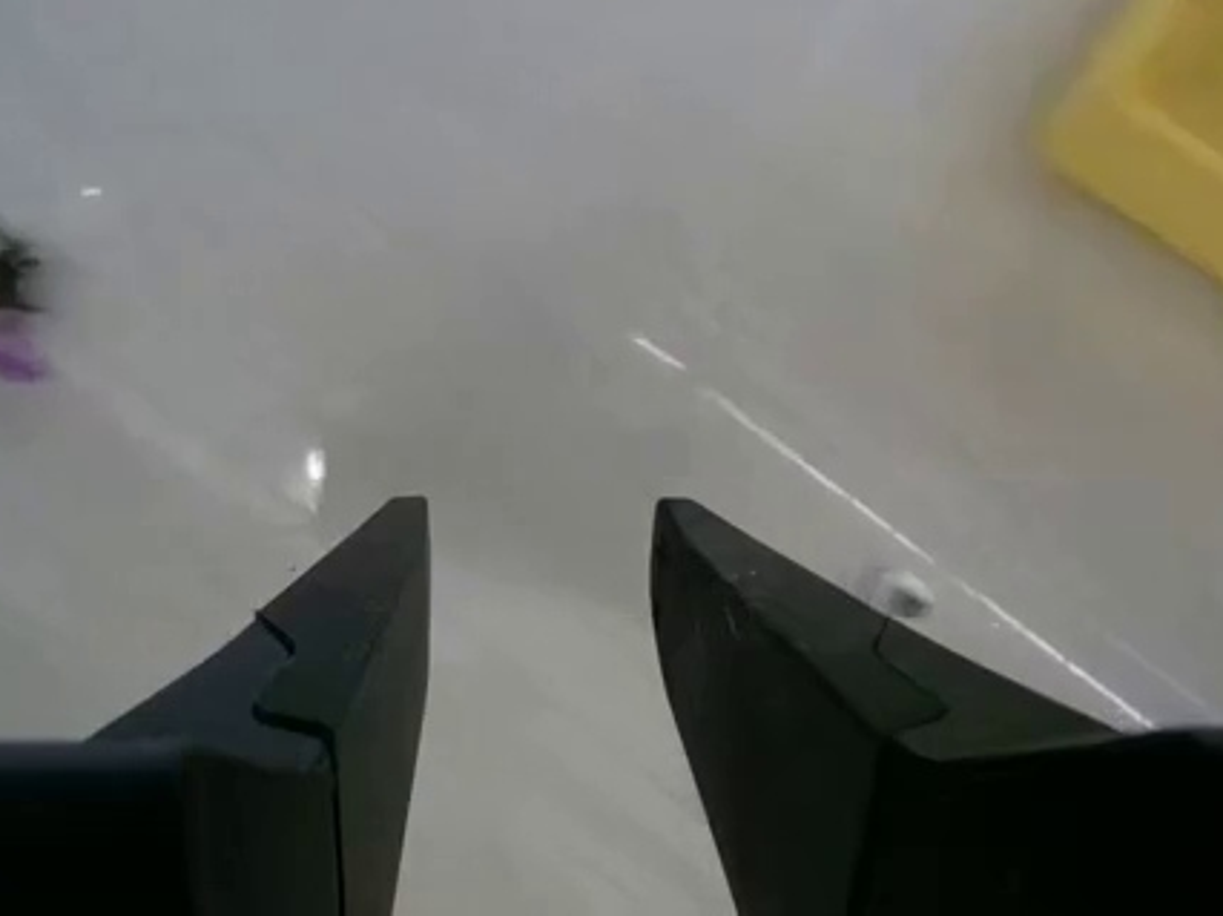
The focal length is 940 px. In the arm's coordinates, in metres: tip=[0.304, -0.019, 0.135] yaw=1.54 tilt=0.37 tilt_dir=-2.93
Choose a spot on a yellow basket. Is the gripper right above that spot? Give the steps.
Yellow basket: pixel (1215, 93)
Spot straight below the gripper: (564, 468)
Gap right in the picture ~ 0.171 m
Gap up in the picture ~ 0.100 m
Picture right, in the arm's axes = (cos(yaw), sin(yaw)) = (cos(1.54), sin(1.54)) = (0.031, 1.000)
Picture up, in the arm's axes = (-sin(yaw), cos(yaw)) = (-1.000, 0.031)
Move = gap right * picture right + gap up * picture up = 0.171 * (0.031, 1.000) + 0.100 * (-1.000, 0.031) = (-0.095, 0.174) m
Goal = tip + move = (0.304, -0.019) + (-0.095, 0.174) = (0.209, 0.155) m
Length of the move = sqrt((-0.095)**2 + 0.174**2) = 0.198 m
Lined up (within 0.02 m)? 0.198 >= 0.02, so no
